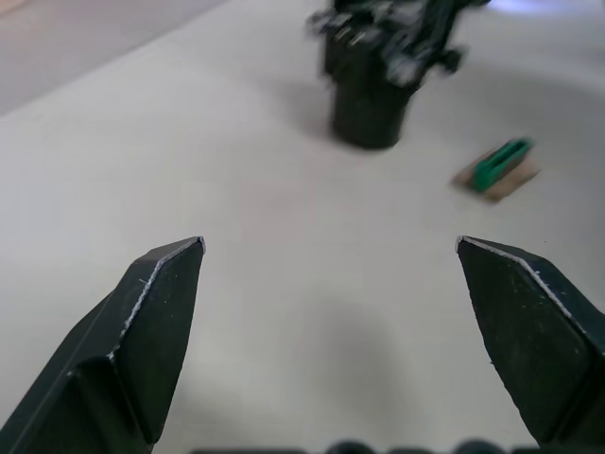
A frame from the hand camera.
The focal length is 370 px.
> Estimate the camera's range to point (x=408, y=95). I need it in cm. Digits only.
20.8
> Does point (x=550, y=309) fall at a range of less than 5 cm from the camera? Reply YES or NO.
NO.
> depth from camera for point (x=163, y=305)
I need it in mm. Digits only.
72
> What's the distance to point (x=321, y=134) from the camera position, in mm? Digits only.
249
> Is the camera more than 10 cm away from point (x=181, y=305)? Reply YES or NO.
NO.
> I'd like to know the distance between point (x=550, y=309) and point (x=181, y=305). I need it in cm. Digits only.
7.3
